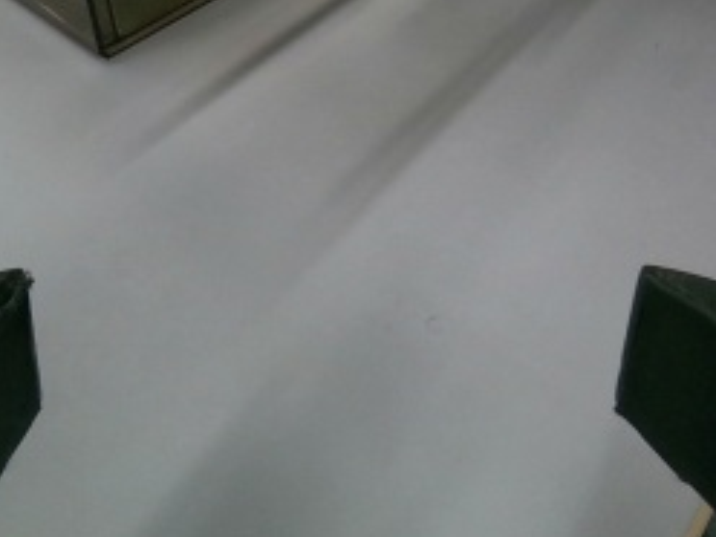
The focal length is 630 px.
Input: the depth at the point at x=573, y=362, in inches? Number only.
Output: 6.9
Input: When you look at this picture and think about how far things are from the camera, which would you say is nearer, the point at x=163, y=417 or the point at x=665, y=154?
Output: point at x=163, y=417
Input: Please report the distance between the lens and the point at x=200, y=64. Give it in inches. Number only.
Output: 8.8
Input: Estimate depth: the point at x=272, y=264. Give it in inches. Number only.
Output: 7.0
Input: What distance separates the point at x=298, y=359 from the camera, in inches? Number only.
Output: 6.5
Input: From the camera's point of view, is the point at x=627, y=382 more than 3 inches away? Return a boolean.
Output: True
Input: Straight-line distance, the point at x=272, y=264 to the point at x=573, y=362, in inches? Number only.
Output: 3.3
